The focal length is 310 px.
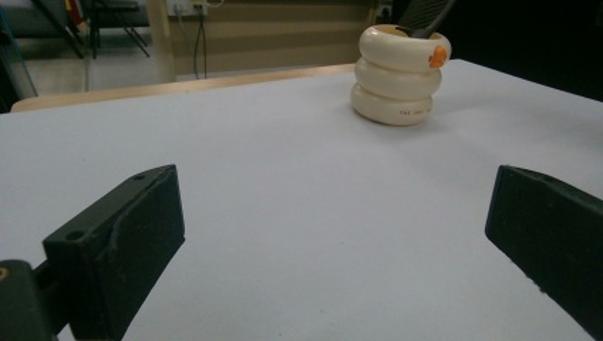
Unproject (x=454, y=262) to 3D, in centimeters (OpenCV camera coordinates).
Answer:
(10.2, 6.1, 20.6)

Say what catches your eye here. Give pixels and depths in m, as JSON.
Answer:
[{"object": "cup", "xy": [393, 76], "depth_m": 0.340}]

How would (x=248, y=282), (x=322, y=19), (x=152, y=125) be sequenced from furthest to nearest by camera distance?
1. (x=322, y=19)
2. (x=152, y=125)
3. (x=248, y=282)

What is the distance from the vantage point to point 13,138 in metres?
0.286

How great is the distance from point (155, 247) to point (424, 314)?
0.510 feet

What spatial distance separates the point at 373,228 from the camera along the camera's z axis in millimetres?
227

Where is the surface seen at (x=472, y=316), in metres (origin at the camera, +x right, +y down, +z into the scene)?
(0.097, 0.083, 0.174)

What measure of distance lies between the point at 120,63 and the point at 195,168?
290.3 centimetres

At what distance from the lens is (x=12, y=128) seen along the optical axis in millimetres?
300

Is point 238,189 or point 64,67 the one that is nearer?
point 238,189

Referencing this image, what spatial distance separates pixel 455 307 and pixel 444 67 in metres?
0.557

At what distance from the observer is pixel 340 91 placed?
1.506ft

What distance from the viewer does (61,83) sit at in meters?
2.190

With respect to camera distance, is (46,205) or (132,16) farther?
(132,16)

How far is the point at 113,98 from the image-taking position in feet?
1.390

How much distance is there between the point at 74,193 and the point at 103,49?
11.195 feet

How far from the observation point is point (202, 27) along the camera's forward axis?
4.714 feet

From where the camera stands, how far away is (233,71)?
160.6 centimetres
